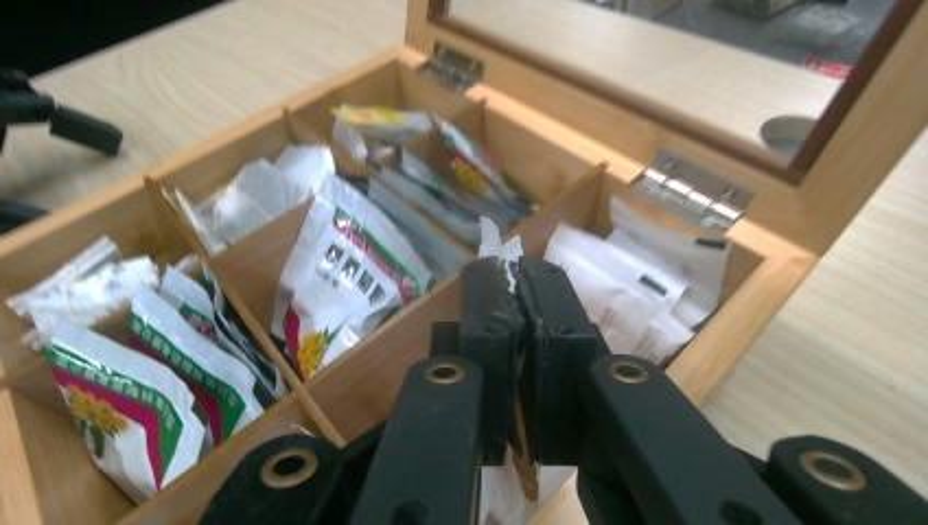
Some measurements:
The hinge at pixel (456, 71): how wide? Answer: 1.7 centimeters
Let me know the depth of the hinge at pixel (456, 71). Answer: 24.4 centimeters
